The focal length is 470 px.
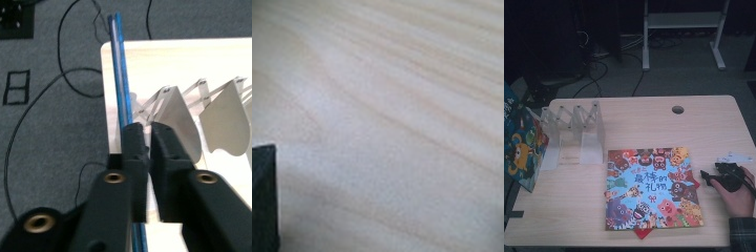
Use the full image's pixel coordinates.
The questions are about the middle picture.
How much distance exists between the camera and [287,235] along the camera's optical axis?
0.106m

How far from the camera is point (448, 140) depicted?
122 millimetres

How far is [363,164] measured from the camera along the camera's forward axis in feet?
0.384

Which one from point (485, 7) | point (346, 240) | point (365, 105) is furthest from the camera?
point (485, 7)

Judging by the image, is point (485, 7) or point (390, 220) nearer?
point (390, 220)

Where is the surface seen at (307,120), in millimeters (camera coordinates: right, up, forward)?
(-19, 1, 123)

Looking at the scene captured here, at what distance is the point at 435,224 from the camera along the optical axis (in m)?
0.109

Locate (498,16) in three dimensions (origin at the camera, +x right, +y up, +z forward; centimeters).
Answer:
(3.7, 3.3, 14.7)

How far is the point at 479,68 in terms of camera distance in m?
0.135

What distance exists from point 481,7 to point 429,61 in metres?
0.028

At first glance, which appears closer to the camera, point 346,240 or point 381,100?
point 346,240

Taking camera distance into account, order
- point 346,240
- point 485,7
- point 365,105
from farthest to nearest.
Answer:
point 485,7, point 365,105, point 346,240

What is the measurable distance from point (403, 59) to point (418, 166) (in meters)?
0.035

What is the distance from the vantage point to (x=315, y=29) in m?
0.142

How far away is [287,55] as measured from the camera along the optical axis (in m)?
0.136

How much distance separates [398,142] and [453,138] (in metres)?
0.014

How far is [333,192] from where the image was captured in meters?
0.112

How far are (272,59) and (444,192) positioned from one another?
2.41 inches

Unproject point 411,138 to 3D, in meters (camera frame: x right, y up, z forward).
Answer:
(0.009, -0.003, 0.122)

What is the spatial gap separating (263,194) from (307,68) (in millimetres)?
60

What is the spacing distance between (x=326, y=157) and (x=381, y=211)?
0.065 ft

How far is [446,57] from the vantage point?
137 millimetres
